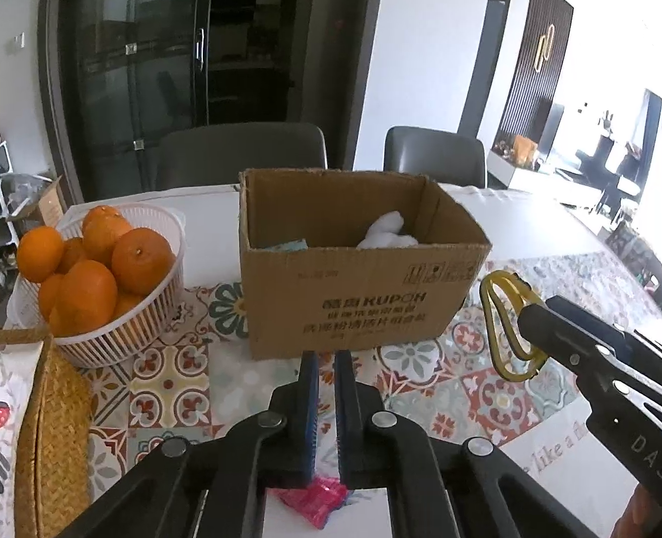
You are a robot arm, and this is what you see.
Input: What distance separates pixel x=486, y=431 from the camera? A rough figure will do.
Output: 28 centimetres
Input: how far away is pixel x=388, y=97 from the camera in this shot
A rough figure will do.
Output: 133 centimetres
Input: Determine whether pixel x=559, y=187 is positioned farther from the camera than pixel x=212, y=189.
Output: yes
Input: If I'm looking through this camera, how far away is pixel x=443, y=84? A rough figure will do.
Output: 132 centimetres
Input: how far pixel x=486, y=431 from pixel x=488, y=372
A rough figure will do.
Output: 8 centimetres
